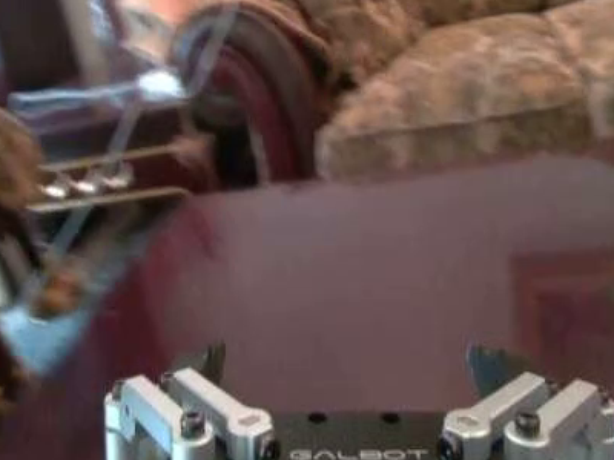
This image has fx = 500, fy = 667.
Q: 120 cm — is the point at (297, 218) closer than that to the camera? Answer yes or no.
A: Yes
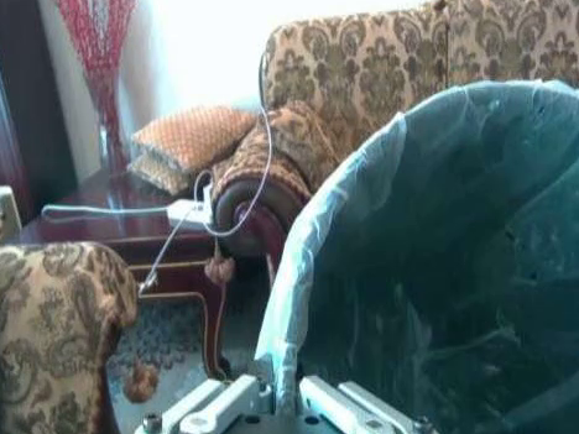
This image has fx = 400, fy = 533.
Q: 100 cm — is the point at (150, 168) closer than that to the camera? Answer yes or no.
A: No
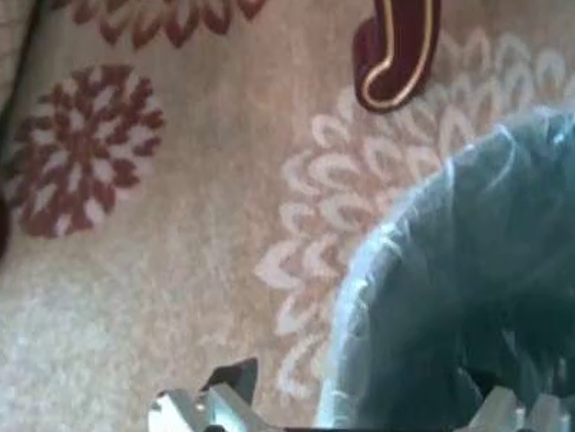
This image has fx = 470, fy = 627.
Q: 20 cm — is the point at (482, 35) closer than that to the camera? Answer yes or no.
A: No
